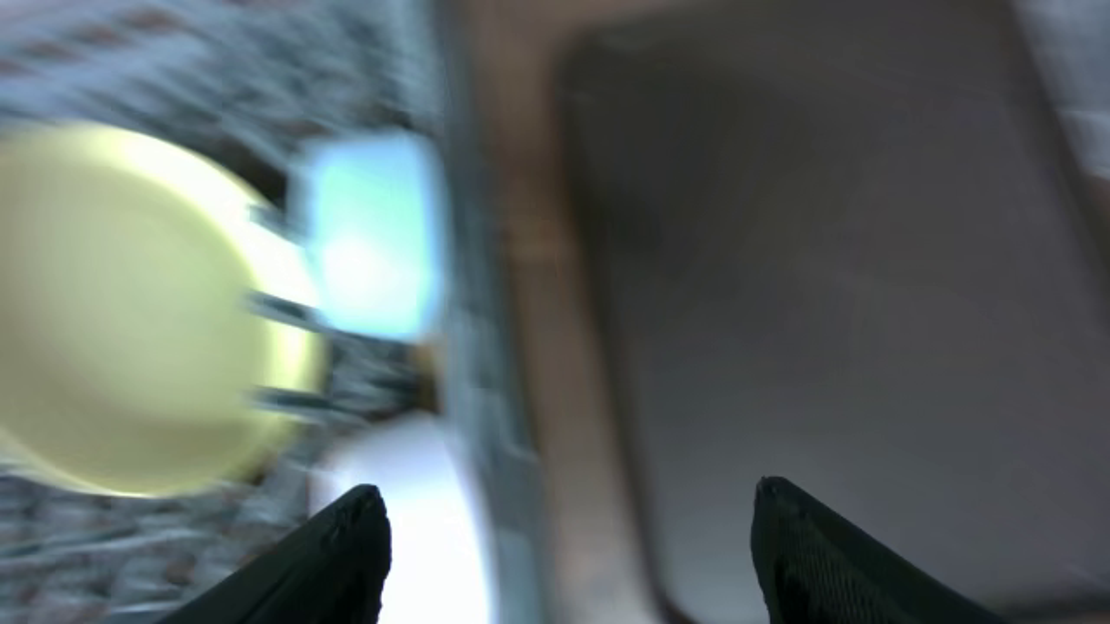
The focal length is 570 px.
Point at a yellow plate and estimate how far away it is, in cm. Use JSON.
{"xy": [141, 352], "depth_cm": 29.7}
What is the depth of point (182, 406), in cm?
30.2
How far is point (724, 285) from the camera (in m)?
0.351
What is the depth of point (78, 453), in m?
0.262
